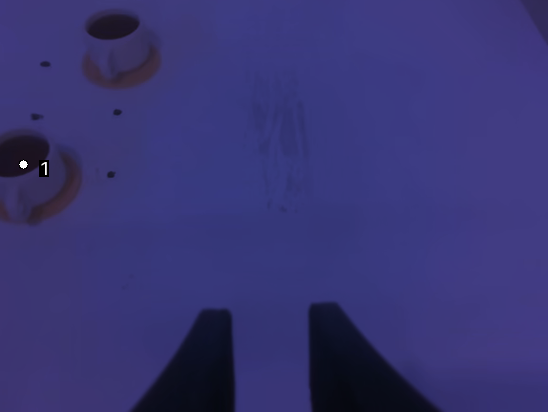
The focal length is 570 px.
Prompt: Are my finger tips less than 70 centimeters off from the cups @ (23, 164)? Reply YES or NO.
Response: YES

